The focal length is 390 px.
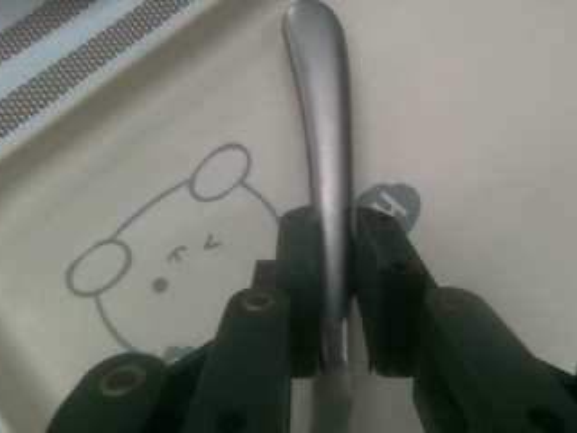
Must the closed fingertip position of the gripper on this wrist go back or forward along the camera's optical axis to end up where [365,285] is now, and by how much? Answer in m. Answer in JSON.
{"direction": "back", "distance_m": 0.028}

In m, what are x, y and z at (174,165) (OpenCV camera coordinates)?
(-0.036, -0.016, 0.125)

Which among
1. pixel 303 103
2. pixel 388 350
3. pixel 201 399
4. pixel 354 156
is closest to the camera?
pixel 201 399

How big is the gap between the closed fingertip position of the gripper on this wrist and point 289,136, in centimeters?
3.7

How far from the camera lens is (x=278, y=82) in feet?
0.421

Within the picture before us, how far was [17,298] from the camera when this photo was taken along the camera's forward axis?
119 millimetres

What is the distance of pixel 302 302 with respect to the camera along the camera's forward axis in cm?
7.4

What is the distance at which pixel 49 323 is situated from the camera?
4.64 inches

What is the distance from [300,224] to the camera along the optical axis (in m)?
0.092

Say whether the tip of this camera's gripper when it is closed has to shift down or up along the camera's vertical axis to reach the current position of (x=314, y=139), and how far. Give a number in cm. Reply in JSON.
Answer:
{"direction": "up", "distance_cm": 2.7}

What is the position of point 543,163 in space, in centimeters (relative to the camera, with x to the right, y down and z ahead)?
(8.2, -1.7, 12.3)

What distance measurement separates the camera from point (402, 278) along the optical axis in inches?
2.85

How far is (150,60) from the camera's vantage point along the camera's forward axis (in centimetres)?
12.2

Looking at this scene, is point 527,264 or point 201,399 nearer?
point 201,399

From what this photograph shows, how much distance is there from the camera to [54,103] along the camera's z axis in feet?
0.431

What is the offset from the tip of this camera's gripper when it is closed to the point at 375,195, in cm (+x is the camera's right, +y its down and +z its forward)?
(1.5, -1.4, 0.9)

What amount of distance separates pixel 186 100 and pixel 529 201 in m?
0.114

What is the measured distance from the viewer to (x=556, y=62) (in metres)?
0.128

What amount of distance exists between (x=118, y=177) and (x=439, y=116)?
0.343 ft

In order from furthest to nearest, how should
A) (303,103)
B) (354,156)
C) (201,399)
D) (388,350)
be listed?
(354,156)
(303,103)
(388,350)
(201,399)

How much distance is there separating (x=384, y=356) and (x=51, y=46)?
5.66 inches

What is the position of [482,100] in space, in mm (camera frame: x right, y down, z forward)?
(64, -38, 127)

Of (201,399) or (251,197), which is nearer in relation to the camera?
(201,399)

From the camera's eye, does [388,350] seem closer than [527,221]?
Yes

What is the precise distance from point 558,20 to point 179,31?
127 mm

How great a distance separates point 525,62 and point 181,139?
0.117m
